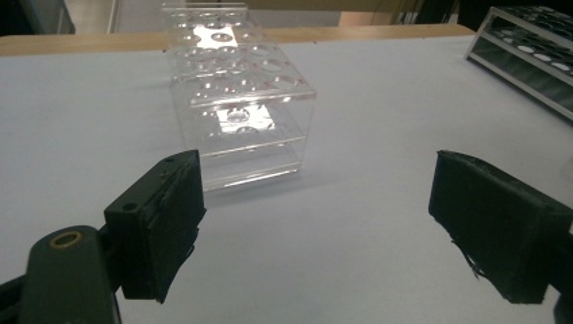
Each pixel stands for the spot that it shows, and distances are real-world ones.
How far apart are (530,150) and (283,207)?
26.6cm

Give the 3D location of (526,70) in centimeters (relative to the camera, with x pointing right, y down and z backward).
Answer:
(30.7, -11.7, -37.2)

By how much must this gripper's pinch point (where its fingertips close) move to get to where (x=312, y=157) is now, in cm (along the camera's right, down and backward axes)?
(1.3, -0.6, -13.6)

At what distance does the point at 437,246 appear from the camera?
20.1 centimetres

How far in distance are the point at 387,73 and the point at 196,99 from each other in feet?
0.93

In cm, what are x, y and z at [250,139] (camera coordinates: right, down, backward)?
(-2.4, -1.5, -20.2)

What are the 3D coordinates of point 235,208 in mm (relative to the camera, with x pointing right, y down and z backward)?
(-35, 32, -202)

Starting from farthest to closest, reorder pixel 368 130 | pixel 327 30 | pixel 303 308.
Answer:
1. pixel 327 30
2. pixel 368 130
3. pixel 303 308

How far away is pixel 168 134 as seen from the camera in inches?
9.72

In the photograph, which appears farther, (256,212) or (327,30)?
(327,30)

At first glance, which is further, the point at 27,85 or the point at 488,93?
the point at 488,93

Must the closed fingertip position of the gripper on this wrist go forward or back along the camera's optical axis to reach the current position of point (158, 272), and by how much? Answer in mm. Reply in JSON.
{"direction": "back", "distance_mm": 43}

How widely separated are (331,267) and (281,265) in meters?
0.03

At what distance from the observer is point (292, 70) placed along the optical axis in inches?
7.97

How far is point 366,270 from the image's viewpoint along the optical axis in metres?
0.18

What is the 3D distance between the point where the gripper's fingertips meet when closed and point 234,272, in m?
0.10

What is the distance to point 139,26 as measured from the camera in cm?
192.8

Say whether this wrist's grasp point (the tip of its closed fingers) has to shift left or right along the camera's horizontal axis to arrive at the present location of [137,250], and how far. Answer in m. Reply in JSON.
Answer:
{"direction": "left", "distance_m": 0.043}

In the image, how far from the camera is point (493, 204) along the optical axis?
76mm

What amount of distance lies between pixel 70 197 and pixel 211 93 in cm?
11.8

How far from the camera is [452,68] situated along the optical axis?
0.41m

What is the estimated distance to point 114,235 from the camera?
6.5 cm

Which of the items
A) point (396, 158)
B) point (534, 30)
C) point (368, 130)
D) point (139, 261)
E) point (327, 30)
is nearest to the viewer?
point (139, 261)

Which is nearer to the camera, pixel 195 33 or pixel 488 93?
pixel 195 33

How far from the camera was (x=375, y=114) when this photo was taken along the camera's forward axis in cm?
30.5

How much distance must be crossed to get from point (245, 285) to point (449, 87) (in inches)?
13.65

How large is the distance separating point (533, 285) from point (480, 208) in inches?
0.81
